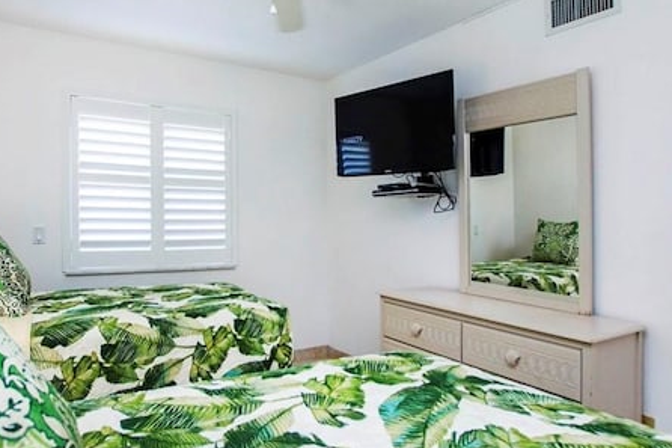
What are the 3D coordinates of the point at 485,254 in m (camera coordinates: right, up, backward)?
(0.90, -0.19, -2.93)

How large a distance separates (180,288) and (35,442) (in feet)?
7.89

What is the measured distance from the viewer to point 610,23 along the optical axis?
2441 millimetres

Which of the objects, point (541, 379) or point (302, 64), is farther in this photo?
point (302, 64)

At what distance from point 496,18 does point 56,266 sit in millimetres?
3242

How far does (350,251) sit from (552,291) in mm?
1768

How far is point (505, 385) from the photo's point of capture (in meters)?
1.37

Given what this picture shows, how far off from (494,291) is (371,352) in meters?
1.26

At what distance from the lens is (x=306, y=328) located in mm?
4082

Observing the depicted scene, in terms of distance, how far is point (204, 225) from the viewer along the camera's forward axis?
140 inches

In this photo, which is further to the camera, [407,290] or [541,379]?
[407,290]

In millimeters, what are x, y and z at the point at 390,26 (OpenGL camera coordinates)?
(342, 1287, -3134)

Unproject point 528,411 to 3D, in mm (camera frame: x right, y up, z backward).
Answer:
(463, -459, -1173)

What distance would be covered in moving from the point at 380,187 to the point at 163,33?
1.84m

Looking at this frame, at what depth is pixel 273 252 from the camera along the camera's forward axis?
3952 millimetres

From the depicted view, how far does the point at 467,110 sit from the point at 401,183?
27.9 inches

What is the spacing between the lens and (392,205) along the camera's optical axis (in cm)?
363

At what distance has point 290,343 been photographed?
234 centimetres

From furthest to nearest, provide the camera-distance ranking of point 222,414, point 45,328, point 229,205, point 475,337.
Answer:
point 229,205, point 475,337, point 45,328, point 222,414

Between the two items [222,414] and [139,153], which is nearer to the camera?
[222,414]

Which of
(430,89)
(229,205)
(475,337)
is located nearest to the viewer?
(475,337)

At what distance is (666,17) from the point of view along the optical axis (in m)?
2.26

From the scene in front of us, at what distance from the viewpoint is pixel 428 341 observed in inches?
105
